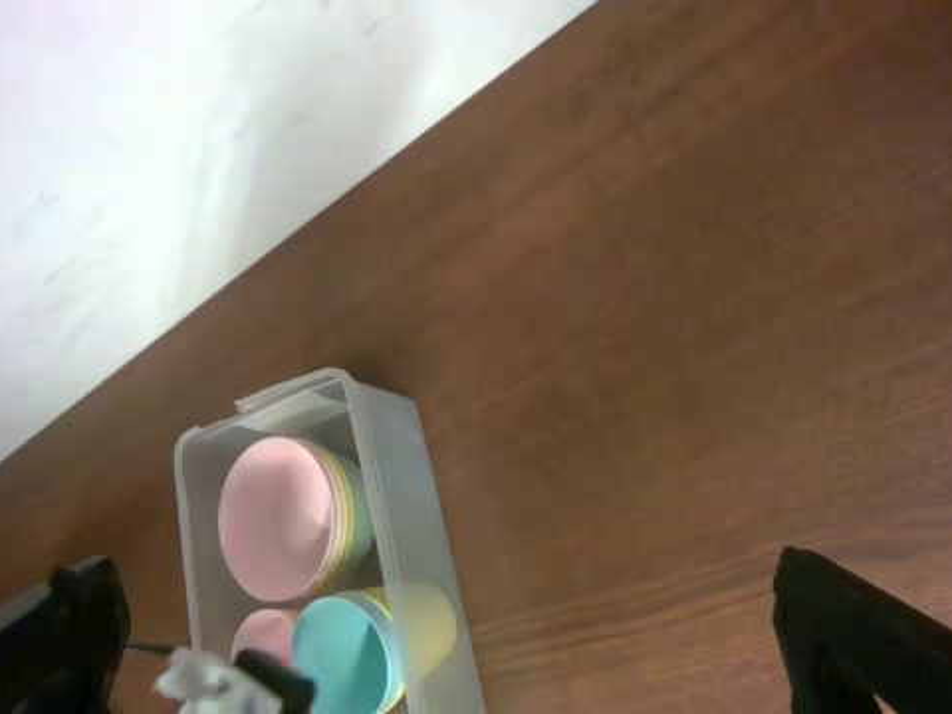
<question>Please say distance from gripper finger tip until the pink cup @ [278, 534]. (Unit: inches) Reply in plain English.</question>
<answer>Straight-line range from the fingertips to the pink cup @ [278, 534]: 16.9 inches.</answer>
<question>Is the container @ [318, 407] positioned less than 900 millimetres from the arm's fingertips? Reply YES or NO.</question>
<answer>YES</answer>
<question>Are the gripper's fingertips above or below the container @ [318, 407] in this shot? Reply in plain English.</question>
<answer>In the shot, the gripper's fingertips are below the container @ [318, 407].</answer>
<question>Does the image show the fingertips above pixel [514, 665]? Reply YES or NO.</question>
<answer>YES.</answer>
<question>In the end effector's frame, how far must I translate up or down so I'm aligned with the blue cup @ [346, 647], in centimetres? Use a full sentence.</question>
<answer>In the end effector's frame, the vertical correction needed to align with the blue cup @ [346, 647] is 25.9 centimetres down.</answer>
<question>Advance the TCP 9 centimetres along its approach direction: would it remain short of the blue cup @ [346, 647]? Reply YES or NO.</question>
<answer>YES</answer>
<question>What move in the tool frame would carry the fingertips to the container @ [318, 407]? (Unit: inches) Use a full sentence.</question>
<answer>Using the gripper's own axes, the move from the fingertips to the container @ [318, 407] is 3.6 inches left, 6.7 inches down and 14.1 inches forward.</answer>
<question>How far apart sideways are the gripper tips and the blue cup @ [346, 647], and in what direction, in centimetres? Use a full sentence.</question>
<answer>The arm's lateral step to align the jaws with the blue cup @ [346, 647] is 5.6 centimetres left.</answer>
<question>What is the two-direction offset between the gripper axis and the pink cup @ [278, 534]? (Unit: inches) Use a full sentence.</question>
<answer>To line the gripper up with the pink cup @ [278, 534] in its own frame, it should move 4.8 inches left and 10.2 inches down.</answer>
